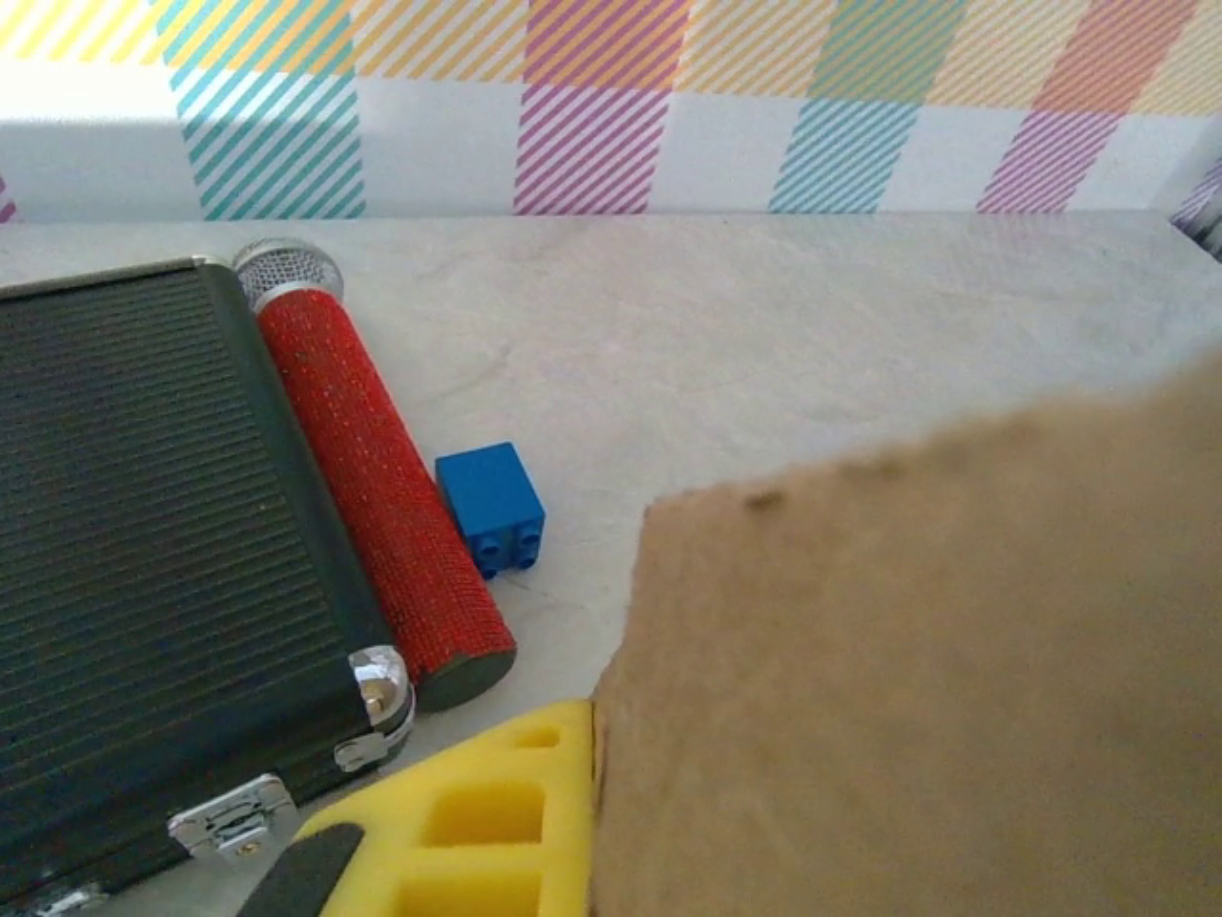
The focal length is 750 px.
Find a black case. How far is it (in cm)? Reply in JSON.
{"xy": [193, 629], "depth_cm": 19.7}
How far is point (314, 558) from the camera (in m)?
0.216
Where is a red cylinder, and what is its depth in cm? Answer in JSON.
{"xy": [455, 640], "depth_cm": 23.7}
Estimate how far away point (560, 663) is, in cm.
27.8
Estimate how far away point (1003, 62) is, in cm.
47.2
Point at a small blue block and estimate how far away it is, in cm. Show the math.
Location: (485, 488)
Edge pixels: (467, 451), (526, 569)
Apparent size = √((526 - 467)² + (569 - 451)²) = 132 px
Physical size ≈ 5.2 cm
Depth = focal length × physical size / apparent size = 750 × 5.2 / 132 = 29.5 cm
